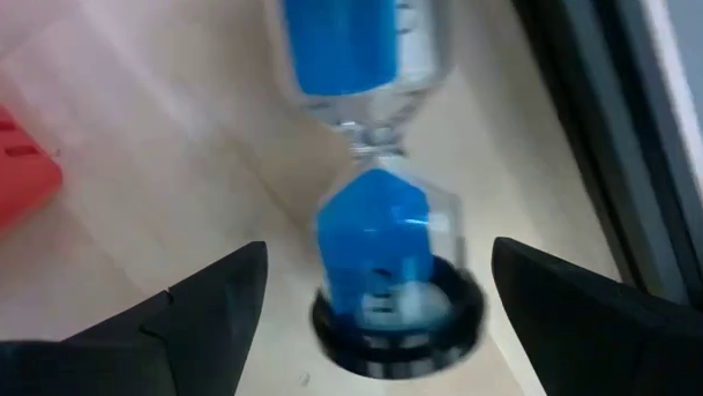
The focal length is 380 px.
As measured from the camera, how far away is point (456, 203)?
12.5 cm

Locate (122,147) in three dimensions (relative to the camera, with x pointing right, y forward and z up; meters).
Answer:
(-0.065, 0.106, 0.014)

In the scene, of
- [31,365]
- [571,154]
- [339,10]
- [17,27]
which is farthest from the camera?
[571,154]

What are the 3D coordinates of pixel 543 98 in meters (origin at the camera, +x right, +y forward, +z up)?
(0.061, 0.119, 0.032)

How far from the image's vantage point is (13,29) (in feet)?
0.313

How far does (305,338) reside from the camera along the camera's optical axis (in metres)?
0.132

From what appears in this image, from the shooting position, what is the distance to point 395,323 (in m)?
0.085

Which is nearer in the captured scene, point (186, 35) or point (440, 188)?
point (186, 35)

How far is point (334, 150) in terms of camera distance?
11.5 cm

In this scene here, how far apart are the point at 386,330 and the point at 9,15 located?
0.399ft

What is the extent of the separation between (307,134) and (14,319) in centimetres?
10.8

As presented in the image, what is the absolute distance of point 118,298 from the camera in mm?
119

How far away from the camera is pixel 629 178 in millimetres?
115

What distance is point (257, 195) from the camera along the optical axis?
0.379 feet

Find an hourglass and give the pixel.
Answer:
(375, 251)

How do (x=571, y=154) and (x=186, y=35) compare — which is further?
(x=571, y=154)

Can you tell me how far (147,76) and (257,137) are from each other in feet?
0.110

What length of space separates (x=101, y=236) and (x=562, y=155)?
0.150 m
